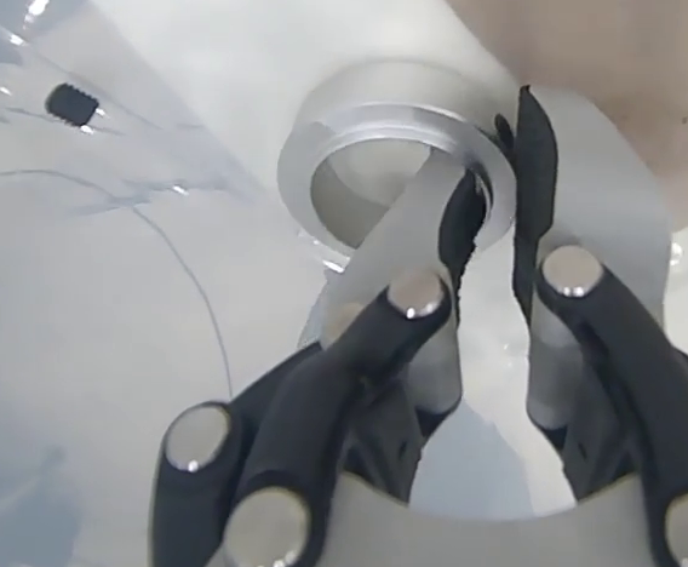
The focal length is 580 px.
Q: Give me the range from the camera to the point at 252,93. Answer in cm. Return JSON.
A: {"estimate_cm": 12.3}
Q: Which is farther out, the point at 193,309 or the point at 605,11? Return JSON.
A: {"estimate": "point at 193,309"}
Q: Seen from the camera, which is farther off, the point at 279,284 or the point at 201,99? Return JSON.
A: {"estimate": "point at 279,284"}
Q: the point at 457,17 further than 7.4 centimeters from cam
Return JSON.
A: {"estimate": true}
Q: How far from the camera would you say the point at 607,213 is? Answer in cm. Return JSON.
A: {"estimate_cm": 9.0}
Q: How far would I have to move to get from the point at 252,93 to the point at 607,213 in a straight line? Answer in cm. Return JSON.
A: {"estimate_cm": 7.6}
